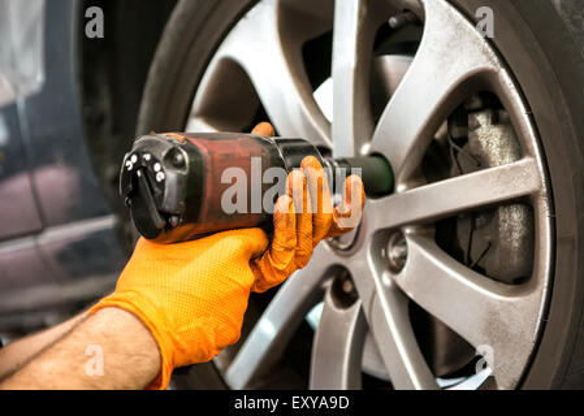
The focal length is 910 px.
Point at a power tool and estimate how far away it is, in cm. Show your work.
Position in the image: (208, 177)
Edge pixels: (120, 190), (388, 164)
Size in pixels = sqrt((388 - 120)^2 + (190 - 164)^2) = 269 px
Physical size: about 17.7 cm
Depth = focal length * physical size / size in pixels = 910 * 17.7 / 269 = 59.9 cm
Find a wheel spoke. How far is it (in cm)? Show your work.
Position in the image: (455, 195)
Edge pixels: (367, 217), (539, 174)
Size in pixels = sqrt((539 - 367)^2 + (217 - 174)^2) = 177 px
Physical size: about 12.9 cm
Depth = focal length * physical size / size in pixels = 910 * 12.9 / 177 = 66.3 cm
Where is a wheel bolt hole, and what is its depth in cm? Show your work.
Position in the image: (344, 290)
Edge pixels: (344, 271), (345, 307)
Size in pixels = sqrt((345 - 344)^2 + (307 - 271)^2) = 36 px
Physical size: about 3.2 cm
Depth = focal length * physical size / size in pixels = 910 * 3.2 / 36 = 80.9 cm
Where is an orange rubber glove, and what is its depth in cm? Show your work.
Position in the image: (228, 271)
Edge pixels: (147, 325), (358, 180)
Size in pixels = sqrt((358 - 147)^2 + (325 - 180)^2) = 256 px
Physical size: about 17.5 cm
Depth = focal length * physical size / size in pixels = 910 * 17.5 / 256 = 62.2 cm
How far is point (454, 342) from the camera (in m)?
0.75
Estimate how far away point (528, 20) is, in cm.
60.7
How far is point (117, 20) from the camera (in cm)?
92.7
